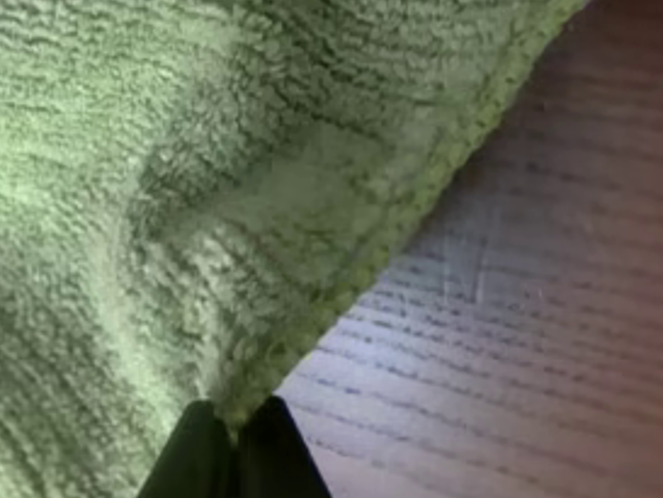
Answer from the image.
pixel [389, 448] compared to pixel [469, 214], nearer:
pixel [469, 214]
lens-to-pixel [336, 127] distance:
14.0 cm
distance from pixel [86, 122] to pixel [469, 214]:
7.7 cm
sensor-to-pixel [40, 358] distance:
18.0 cm
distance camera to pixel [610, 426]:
16.9 cm
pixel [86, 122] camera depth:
15.1 cm
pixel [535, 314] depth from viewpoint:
16.0 cm
